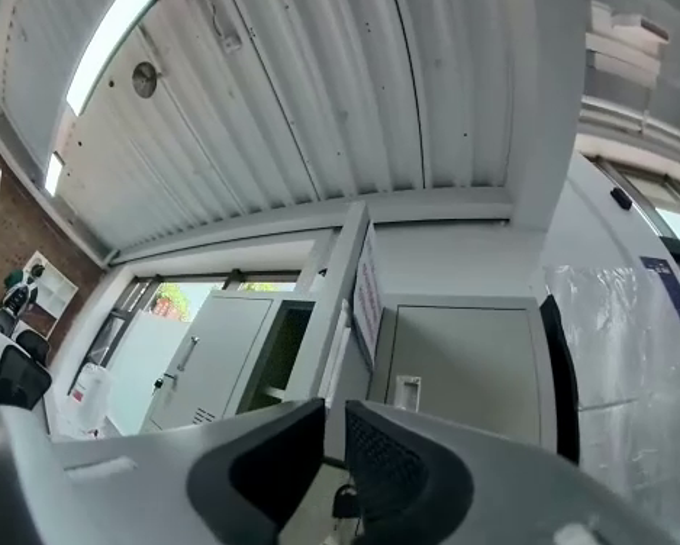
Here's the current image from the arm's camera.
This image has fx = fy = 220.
[INFO] pixel (189,247) distance from lens: 2.06 metres
[INFO] depth at pixel (141,267): 2.61 metres
[INFO] depth reading for pixel (190,177): 1.61 metres
[INFO] camera-to-pixel (498,312) distance: 0.36 metres
[INFO] depth at pixel (192,313): 1.94 metres
[INFO] pixel (302,223) distance to camera: 1.51 metres
[INFO] pixel (190,177) to pixel (498,312) dist: 2.20 metres
[INFO] measured depth of pixel (206,244): 1.96 metres
